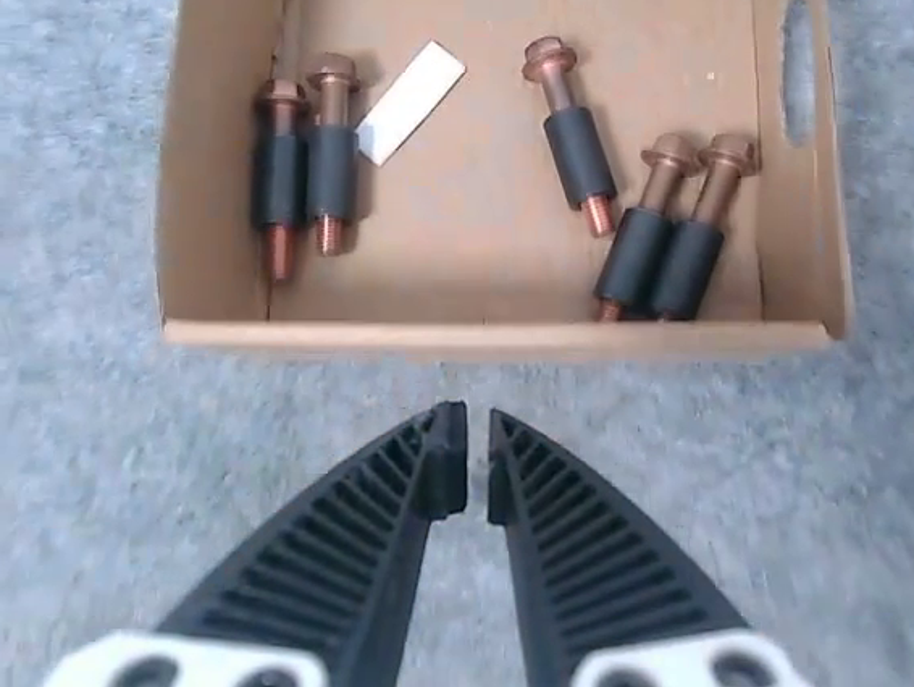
I'd like to know the width of the white paper slip at column 409, row 104. (in mm) Answer: I'd say 19 mm.
Need the white paper slip at column 409, row 104's length. (in mm) Answer: Best guess, 52 mm.
Which is farther away in this picture, the white paper slip at column 409, row 104 or the cardboard box at column 477, row 338? Answer: The more distant is the white paper slip.
